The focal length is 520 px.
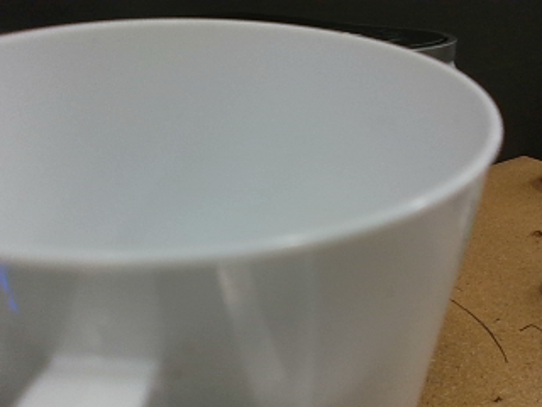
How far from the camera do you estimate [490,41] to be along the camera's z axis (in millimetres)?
814

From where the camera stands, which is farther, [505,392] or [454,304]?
[454,304]

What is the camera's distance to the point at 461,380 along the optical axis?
0.472 meters

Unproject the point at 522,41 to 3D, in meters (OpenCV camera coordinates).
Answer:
(0.399, -0.265, 0.857)

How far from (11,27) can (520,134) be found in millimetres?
848

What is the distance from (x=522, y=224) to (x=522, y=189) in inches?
5.68

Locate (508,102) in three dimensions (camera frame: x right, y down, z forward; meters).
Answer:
(0.398, -0.174, 0.907)

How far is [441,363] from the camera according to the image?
1.611ft

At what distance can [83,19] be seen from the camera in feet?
1.717

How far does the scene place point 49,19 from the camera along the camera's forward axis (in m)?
0.509

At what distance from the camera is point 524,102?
931 millimetres

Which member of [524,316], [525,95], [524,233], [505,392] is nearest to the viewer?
[505,392]

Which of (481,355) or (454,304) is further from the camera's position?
(454,304)

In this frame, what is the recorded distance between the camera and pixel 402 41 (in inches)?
10.78

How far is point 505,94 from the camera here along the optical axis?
892 mm

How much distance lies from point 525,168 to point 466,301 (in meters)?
0.480

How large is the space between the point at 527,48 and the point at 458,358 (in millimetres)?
602

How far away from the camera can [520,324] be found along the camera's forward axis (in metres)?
0.543

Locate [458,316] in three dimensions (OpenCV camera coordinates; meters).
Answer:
(0.191, 0.121, 0.559)

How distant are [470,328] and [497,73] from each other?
491 millimetres

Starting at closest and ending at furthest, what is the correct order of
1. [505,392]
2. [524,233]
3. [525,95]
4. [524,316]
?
1. [505,392]
2. [524,316]
3. [524,233]
4. [525,95]

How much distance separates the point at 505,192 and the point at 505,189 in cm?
1.8
